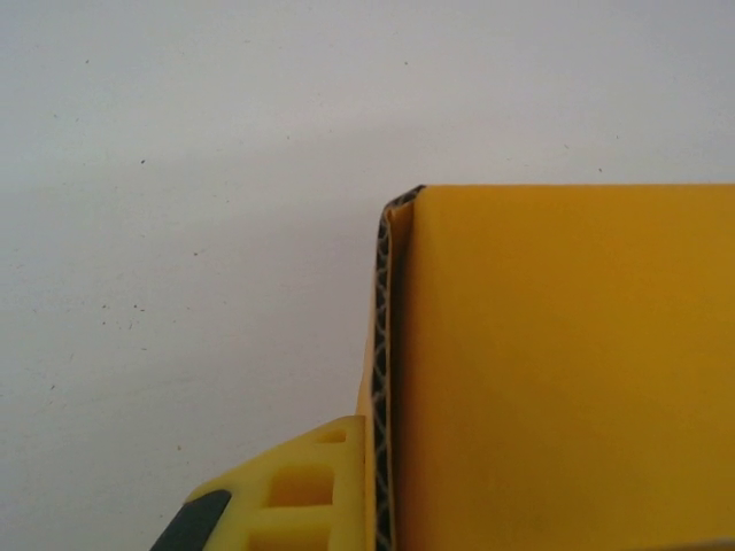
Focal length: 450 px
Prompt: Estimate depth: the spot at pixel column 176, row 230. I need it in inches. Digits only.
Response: 6.7

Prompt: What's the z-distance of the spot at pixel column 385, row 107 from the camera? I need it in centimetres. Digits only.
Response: 21.8

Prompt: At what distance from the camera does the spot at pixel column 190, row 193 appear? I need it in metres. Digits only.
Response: 0.179

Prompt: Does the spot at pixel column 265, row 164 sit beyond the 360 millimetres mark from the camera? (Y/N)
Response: N

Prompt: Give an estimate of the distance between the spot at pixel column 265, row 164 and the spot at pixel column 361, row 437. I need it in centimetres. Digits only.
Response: 14.1

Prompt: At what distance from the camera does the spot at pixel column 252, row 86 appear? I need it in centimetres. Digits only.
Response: 21.8

